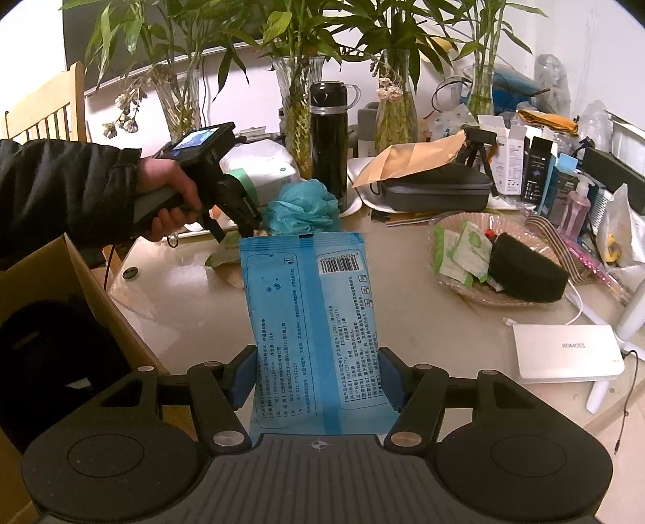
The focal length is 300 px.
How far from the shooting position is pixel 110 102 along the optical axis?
84.4cm

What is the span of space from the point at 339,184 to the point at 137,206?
337 mm

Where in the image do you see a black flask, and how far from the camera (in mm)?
[329, 141], 456 mm

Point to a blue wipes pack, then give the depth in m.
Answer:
[306,302], 0.133 m

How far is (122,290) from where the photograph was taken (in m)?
0.41

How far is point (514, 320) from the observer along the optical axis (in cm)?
32.0

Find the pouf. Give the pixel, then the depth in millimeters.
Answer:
[302, 210], 401 millimeters

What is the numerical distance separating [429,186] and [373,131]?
465 millimetres

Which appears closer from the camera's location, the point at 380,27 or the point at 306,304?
the point at 306,304

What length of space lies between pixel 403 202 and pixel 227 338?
0.36 metres

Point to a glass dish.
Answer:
[444, 282]

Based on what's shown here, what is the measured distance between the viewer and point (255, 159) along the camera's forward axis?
55.1 centimetres

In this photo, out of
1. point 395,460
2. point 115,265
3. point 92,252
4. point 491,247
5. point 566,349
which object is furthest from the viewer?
point 115,265

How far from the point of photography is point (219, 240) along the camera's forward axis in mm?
408

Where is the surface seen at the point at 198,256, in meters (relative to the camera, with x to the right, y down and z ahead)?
(-0.193, -0.039, 0.462)

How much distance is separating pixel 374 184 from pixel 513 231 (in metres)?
0.27

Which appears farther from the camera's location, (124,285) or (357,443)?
(124,285)

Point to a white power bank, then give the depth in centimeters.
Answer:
[564,351], 25.1 centimeters

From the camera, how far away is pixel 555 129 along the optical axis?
532 millimetres

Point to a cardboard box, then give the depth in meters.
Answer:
(81, 323), 0.245 meters

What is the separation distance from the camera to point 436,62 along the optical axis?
511mm

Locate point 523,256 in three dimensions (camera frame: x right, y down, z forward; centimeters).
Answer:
(27.1, -3.1, 33.4)

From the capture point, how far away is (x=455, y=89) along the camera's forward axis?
3.064 ft
